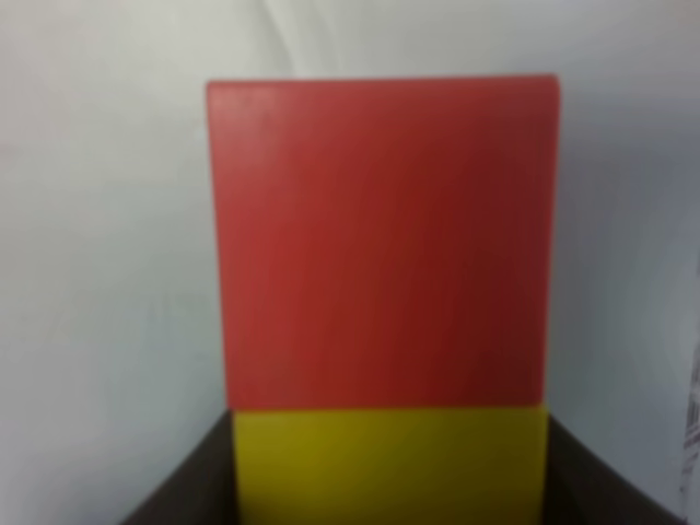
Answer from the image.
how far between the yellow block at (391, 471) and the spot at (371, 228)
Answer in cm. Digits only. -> 3.5
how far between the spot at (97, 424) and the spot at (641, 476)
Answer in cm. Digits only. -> 8.9
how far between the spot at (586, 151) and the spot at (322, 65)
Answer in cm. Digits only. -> 4.6
